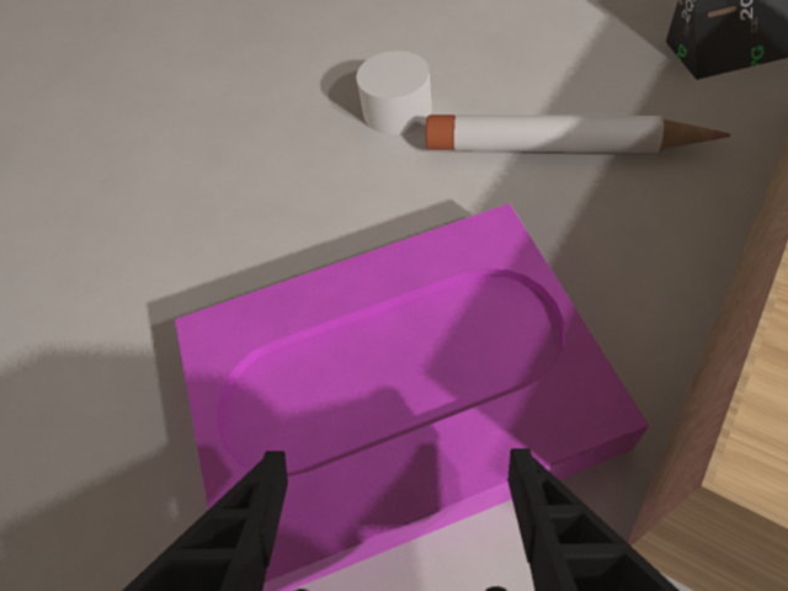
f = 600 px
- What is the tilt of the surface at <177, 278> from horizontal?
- Approximately 0°.
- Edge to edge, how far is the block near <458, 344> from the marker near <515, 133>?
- Approximately 51 mm.
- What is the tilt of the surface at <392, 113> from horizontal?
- Approximately 90°.
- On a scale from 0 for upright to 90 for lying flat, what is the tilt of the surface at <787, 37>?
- Approximately 34°.
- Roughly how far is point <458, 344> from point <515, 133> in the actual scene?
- Approximately 121 mm.
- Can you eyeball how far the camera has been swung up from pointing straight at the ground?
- Approximately 33°.
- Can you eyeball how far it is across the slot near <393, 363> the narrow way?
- Approximately 54 mm.
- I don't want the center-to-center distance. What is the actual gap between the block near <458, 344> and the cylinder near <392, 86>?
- Approximately 85 mm.
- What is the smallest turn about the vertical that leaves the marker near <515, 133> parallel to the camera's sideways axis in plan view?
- Approximately 7°.
